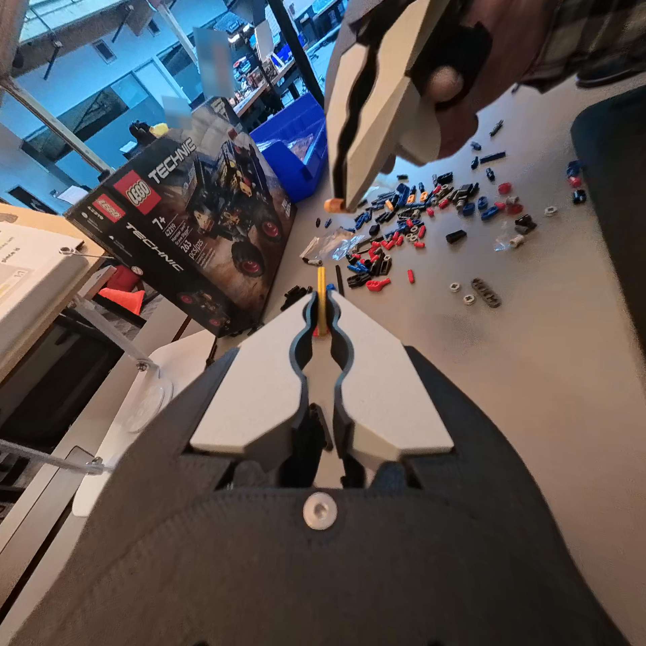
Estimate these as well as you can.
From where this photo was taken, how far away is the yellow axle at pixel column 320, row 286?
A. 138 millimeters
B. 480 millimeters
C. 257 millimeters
A
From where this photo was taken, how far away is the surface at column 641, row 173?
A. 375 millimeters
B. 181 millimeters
B
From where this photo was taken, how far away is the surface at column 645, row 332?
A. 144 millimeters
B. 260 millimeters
A
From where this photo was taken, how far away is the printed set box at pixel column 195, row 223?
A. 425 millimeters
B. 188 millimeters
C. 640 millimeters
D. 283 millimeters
D
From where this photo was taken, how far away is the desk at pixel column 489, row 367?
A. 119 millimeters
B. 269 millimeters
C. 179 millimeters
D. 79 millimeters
C
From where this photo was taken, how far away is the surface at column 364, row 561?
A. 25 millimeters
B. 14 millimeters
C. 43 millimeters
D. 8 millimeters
C
